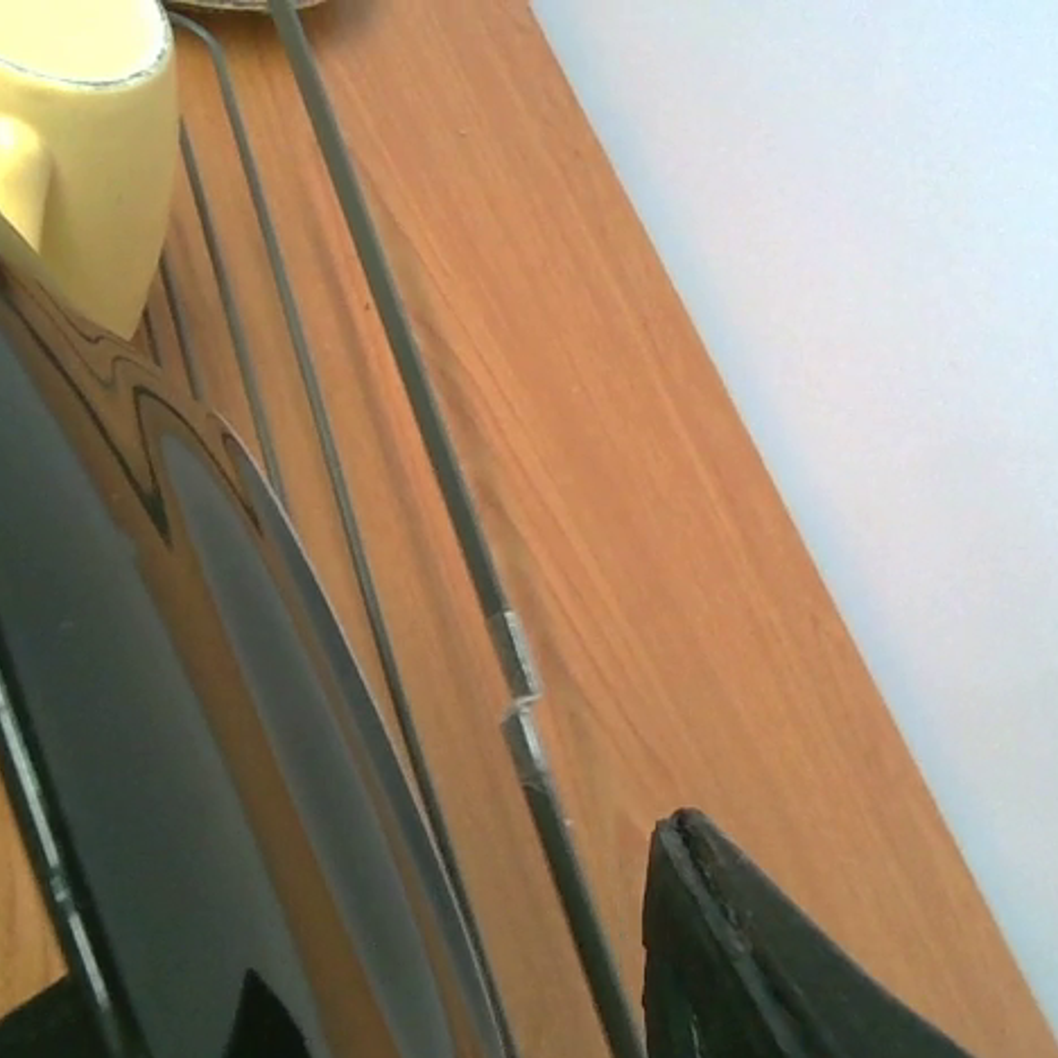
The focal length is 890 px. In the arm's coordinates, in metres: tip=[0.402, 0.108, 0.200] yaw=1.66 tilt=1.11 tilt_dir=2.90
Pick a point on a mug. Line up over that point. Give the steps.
Mug: pixel (46, 100)
Where the gripper would land: (110, 963)
Gap right in the image ≈ -0.072 m
Gap up in the image ≈ 0.161 m
Image right, in the arm's axes = (cos(yaw), sin(yaw)) = (cos(1.66), sin(1.66)) = (-0.089, 0.996)
Image up, in the arm's axes = (-sin(yaw), cos(yaw)) = (-0.996, -0.089)
Move = gap right × image right + gap up × image up = -0.072 × (-0.089, 0.996) + 0.161 × (-0.996, -0.089) = (-0.154, -0.086) m
Target = tip + move = (0.402, 0.108) + (-0.154, -0.086) = (0.248, 0.022) m
Length of the move = √((-0.154)² + (-0.086)²) = 0.176 m
Lined up before moving (within 0.02 m)? 0.176 ≥ 0.02, so no
